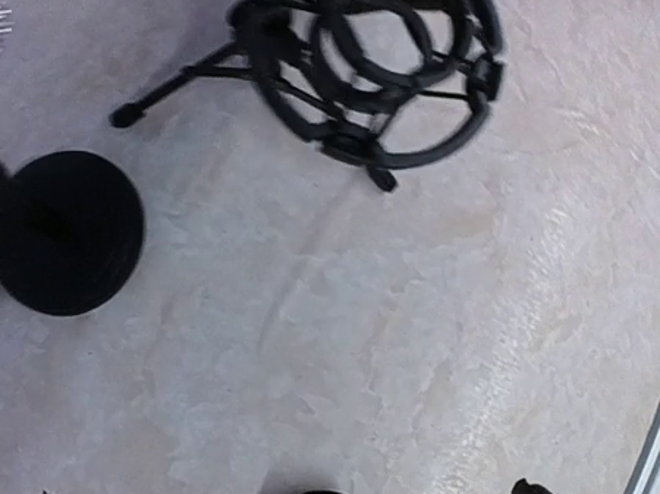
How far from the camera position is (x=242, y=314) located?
316mm

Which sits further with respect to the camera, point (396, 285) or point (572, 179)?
point (572, 179)

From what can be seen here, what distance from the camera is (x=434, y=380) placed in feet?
1.056

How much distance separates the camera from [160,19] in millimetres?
349

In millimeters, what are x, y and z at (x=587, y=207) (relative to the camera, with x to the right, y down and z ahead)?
(195, -31, 359)

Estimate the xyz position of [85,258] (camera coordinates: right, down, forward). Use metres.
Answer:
(-0.151, 0.006, 0.296)

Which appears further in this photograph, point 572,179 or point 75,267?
point 572,179

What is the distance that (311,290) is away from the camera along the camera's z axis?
0.323m

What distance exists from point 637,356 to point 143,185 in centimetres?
37.8

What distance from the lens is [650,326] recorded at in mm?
349

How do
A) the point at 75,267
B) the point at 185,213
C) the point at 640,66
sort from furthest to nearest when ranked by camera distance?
the point at 640,66 → the point at 185,213 → the point at 75,267

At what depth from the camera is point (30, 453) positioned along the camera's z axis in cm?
28.1

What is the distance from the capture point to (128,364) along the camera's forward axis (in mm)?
301

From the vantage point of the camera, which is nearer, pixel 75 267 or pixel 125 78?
pixel 75 267

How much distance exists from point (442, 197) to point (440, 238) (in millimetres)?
28

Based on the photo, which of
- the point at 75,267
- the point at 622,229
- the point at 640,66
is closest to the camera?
the point at 75,267

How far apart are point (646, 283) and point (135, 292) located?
0.373 m

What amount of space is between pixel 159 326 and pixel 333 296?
0.111 meters

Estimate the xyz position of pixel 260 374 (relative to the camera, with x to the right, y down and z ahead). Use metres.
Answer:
(-0.042, 0.078, 0.310)

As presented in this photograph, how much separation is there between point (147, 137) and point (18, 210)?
11.7cm

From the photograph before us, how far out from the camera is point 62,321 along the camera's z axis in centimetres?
30.0

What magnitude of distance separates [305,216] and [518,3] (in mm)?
264

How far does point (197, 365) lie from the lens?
0.306 metres
